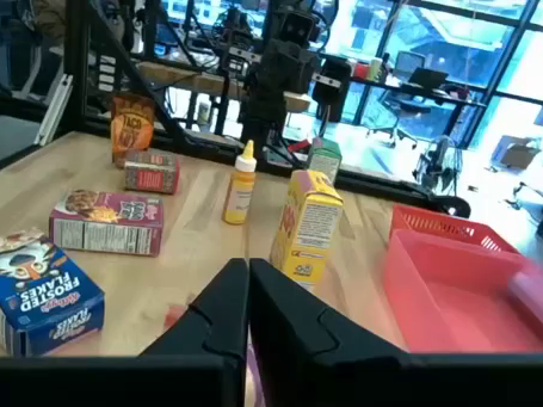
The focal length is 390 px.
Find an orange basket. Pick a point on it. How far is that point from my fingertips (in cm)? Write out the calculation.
Where the fingertips would meet: pixel (254, 279), depth: about 10.9 cm
Orange basket: pixel (437, 224), depth: about 58.8 cm
Forward = object depth - fingertip depth = 58.8 - 10.9 = 47.9 cm
Right of the fingertips: about 32.6 cm
Down from the fingertips: about -0.1 cm
Distance = sqrt(forward^2 + right^2 + down^2) = sqrt(47.9^2 + 32.6^2 + (-0.1)^2) = 57.9 cm
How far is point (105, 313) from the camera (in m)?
0.356
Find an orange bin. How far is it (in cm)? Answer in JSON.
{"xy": [479, 302], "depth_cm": 48.6}
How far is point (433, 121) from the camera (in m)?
3.794
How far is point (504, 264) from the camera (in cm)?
48.5
